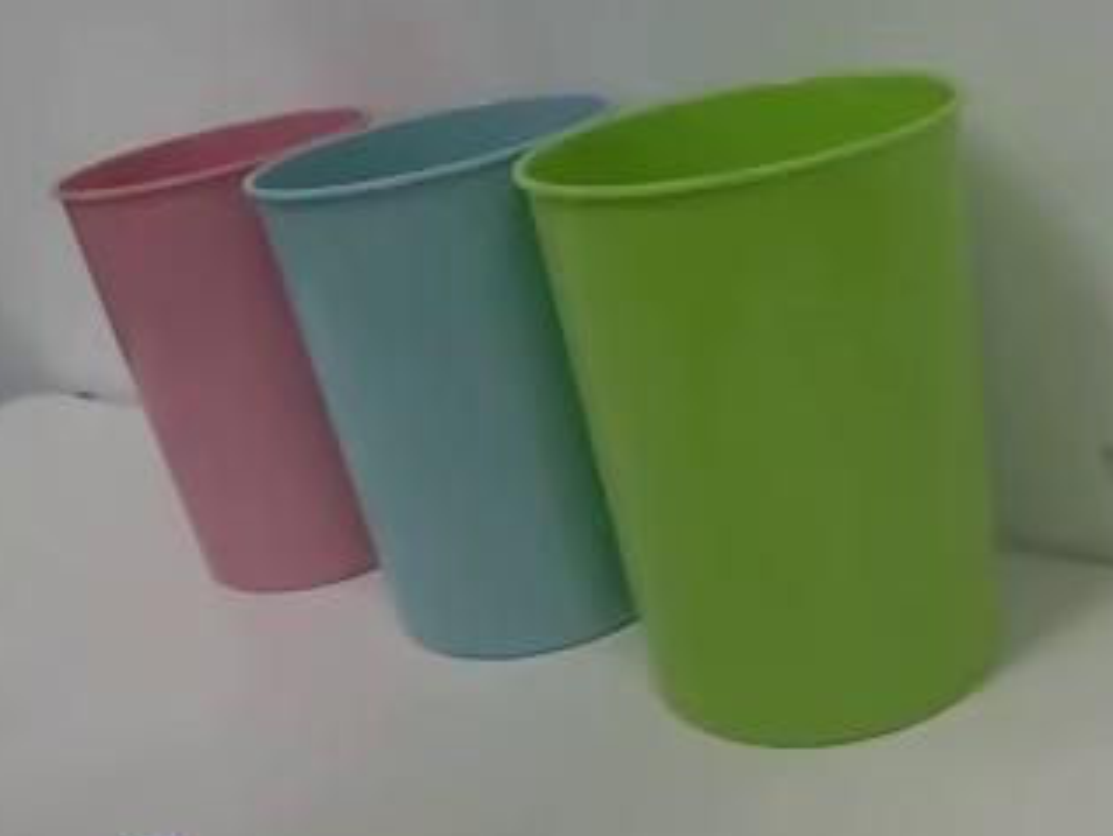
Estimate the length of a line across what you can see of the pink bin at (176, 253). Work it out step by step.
Actual size ≈ 25.1 cm
Edge pixels: (213, 131), (216, 576)
Size in pixels = sqrt((216 - 213)^2 + (576 - 131)^2) = 445 px
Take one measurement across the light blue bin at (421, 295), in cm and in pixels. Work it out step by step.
Actual size ≈ 26.5 cm
Edge pixels: (421, 115), (521, 652)
Size in pixels = sqrt((521 - 421)^2 + (652 - 115)^2) = 546 px
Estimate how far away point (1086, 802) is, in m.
0.469
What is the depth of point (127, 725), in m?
0.632
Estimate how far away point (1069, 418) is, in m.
0.589
